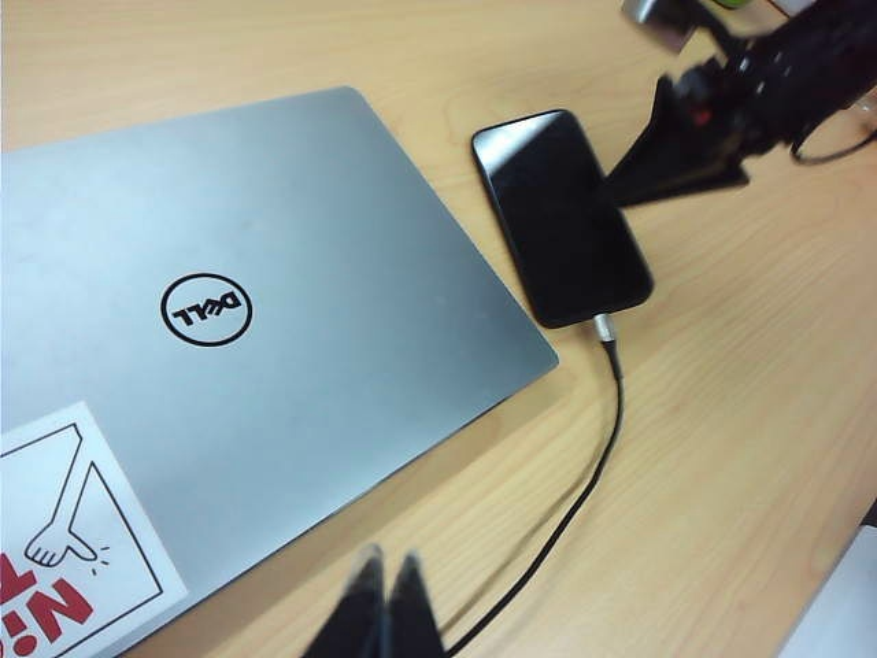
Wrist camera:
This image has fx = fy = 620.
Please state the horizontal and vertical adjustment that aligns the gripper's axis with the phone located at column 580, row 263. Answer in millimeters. right: 95 mm, down: 88 mm
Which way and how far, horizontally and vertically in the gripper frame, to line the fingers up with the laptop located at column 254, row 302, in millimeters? left: 90 mm, down: 58 mm
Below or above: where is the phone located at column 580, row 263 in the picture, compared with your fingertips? above
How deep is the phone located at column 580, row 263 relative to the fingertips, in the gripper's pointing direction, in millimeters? roughly 332 mm
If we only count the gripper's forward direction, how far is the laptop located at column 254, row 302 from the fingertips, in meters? roughly 0.211 m
